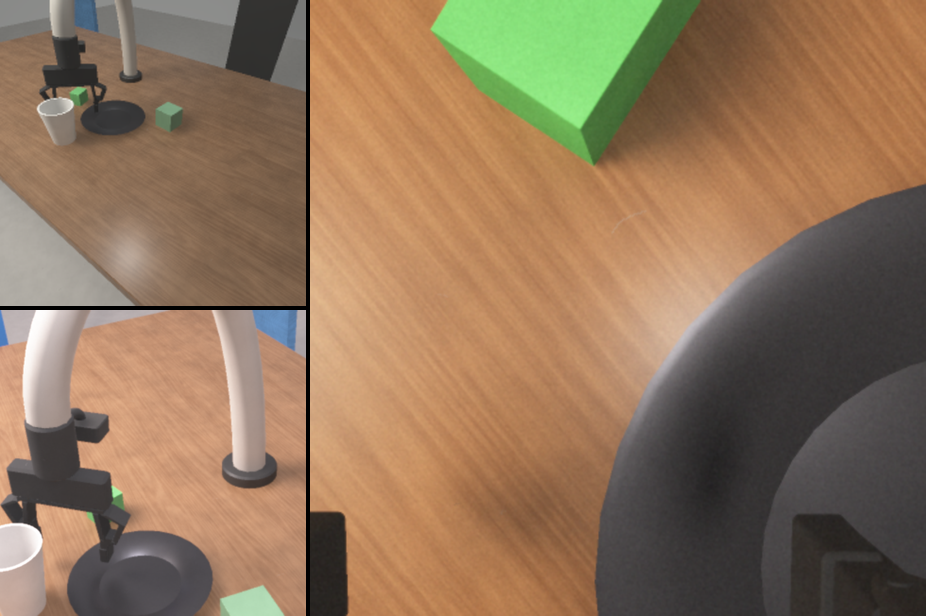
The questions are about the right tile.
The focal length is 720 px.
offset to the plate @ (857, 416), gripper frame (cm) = 7.0 right, 2.7 up, 2.8 forward
